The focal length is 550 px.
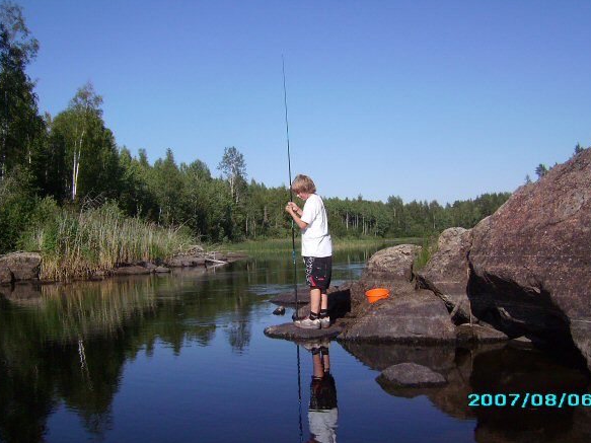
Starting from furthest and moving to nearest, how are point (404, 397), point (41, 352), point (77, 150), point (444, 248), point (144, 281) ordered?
point (77, 150) → point (144, 281) → point (444, 248) → point (41, 352) → point (404, 397)

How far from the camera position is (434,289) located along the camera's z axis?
931cm

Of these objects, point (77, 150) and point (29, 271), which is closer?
point (29, 271)

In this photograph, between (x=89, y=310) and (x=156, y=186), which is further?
(x=156, y=186)

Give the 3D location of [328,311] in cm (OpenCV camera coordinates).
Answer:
(64, 173, 1056)

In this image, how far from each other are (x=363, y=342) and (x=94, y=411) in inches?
160

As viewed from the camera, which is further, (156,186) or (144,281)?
(156,186)

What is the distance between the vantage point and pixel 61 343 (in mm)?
8832

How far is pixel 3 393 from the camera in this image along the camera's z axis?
20.3 feet

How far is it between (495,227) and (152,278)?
16.5 metres

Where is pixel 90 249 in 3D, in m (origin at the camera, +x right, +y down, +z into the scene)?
(-8.23, 1.14, 22.18)

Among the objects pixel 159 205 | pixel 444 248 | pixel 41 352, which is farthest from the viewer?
pixel 159 205

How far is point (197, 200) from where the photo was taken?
6311 cm

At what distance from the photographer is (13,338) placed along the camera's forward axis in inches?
371

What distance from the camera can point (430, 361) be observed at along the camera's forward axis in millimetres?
7089

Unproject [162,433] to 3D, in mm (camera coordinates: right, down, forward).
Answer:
(-1182, 1885, 4918)

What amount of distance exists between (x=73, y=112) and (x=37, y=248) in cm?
2585

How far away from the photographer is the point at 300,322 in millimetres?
9086

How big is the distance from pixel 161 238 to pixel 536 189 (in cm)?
2519

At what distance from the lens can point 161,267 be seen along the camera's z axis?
25.9 m

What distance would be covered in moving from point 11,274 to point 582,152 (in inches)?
785

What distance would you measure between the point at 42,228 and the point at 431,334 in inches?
745

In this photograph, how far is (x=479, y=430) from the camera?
4.75m
